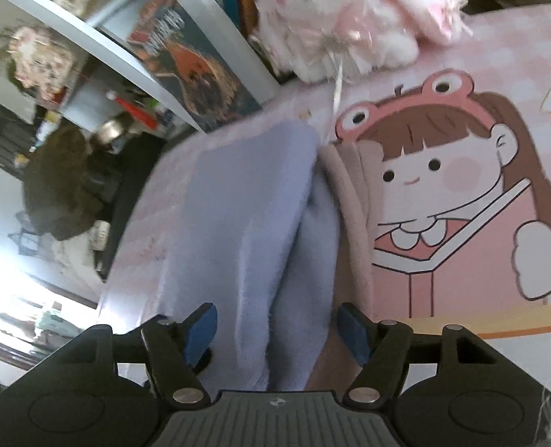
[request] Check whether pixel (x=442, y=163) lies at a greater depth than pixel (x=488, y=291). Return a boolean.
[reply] true
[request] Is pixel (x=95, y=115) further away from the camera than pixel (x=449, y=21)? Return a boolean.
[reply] true
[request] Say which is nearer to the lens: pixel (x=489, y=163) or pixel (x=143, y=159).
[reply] In the comparison between pixel (x=489, y=163) and pixel (x=143, y=159), the closer to the camera is pixel (x=489, y=163).
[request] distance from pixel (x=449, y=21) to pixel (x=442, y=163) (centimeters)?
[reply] The straight-line distance between pixel (x=449, y=21) and pixel (x=442, y=163) is 16.2 centimetres.
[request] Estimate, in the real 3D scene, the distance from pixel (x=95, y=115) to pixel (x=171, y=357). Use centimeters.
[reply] The actual distance between pixel (x=95, y=115) and pixel (x=171, y=357) is close to 92.1 centimetres.
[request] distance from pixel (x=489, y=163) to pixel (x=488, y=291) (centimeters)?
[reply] The distance separating pixel (x=489, y=163) and pixel (x=488, y=291) is roughly 9.9 centimetres.
